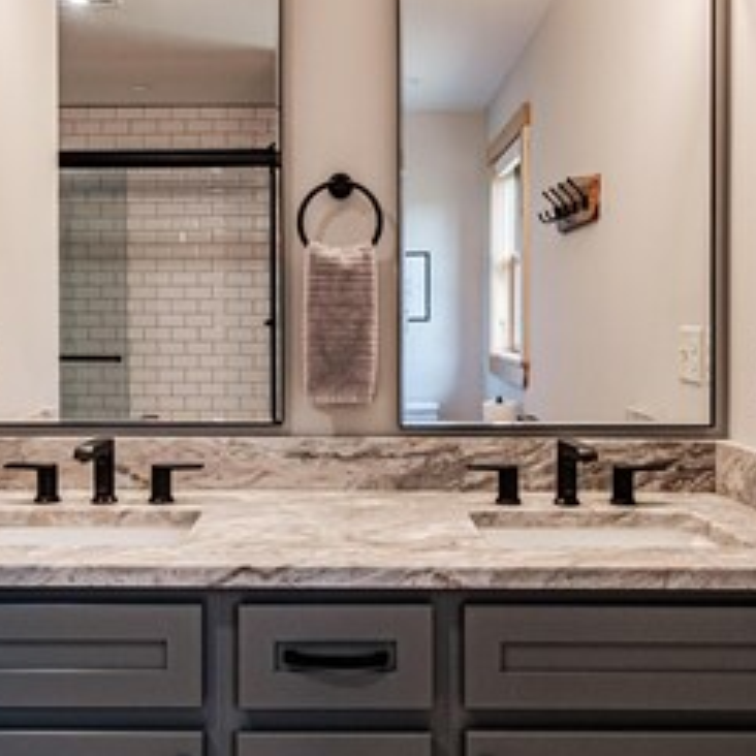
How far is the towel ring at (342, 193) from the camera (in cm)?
195.4
